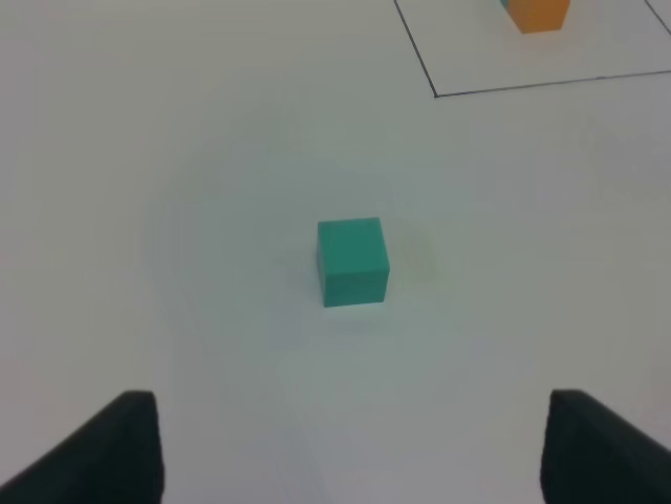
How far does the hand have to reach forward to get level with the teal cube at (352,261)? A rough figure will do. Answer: 0.25 metres.
